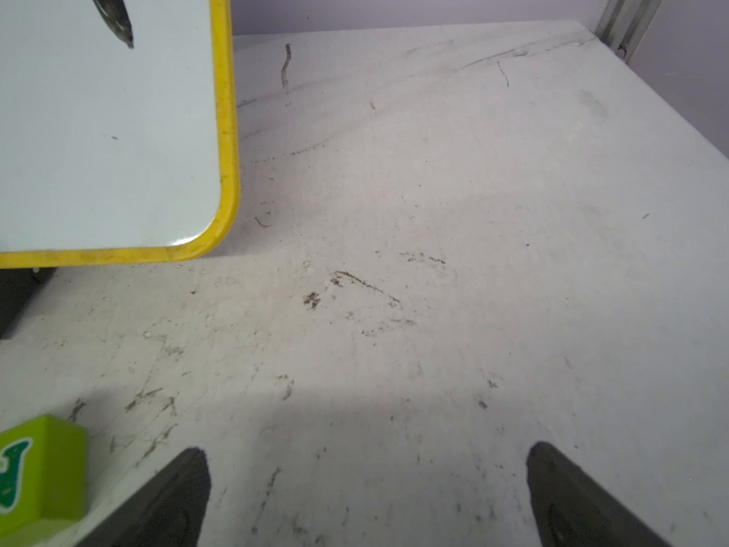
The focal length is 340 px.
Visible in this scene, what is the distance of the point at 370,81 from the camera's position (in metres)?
0.261

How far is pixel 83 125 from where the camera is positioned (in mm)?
124

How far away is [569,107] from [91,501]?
1.074ft

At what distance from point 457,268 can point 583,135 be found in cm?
14.3

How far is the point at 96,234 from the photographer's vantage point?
12.6 cm

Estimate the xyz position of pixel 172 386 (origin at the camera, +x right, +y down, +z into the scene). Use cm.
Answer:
(-7.6, 4.1, 13.1)

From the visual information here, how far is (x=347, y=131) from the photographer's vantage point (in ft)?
0.735

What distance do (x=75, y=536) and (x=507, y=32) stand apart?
1.369 feet

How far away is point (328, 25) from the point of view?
13.00 inches

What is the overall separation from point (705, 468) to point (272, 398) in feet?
0.510

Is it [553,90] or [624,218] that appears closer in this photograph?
[624,218]

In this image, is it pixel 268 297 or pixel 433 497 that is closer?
pixel 433 497

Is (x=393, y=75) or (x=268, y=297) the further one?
(x=393, y=75)

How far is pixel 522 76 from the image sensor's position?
0.875 feet

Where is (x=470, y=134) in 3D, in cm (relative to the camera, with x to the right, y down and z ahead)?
(7.0, -8.6, 22.4)

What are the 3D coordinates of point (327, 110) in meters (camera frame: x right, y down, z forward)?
(-0.026, -0.108, 0.238)

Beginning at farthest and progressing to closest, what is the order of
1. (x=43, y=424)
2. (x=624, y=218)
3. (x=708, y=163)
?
(x=708, y=163) → (x=624, y=218) → (x=43, y=424)

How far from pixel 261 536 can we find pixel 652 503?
12.8cm

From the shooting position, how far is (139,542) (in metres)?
0.069

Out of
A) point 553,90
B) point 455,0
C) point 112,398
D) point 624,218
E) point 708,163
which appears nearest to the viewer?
point 112,398

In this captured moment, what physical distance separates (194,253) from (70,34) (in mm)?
87

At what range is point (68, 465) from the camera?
106 mm

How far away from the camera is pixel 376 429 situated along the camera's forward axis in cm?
12.3
